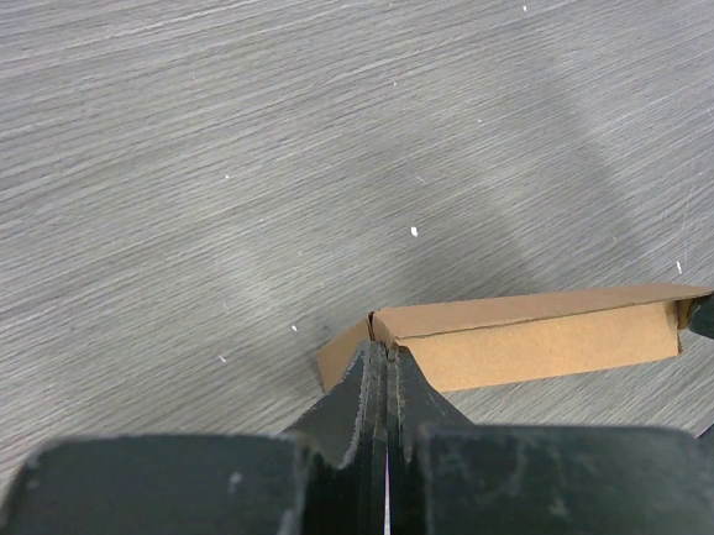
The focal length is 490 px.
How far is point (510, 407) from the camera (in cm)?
25.8
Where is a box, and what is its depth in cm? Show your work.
Position in the image: (484, 342)
Edges: (512, 296), (520, 381)
Span in pixels = √((520 − 512)² + (381 − 296)²) = 85 px
True span ≈ 3.0 cm
Distance from the camera = focal length × true span / span in pixels = 490 × 3.0 / 85 = 17.3 cm
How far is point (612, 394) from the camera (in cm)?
28.1
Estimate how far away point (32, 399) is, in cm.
18.9
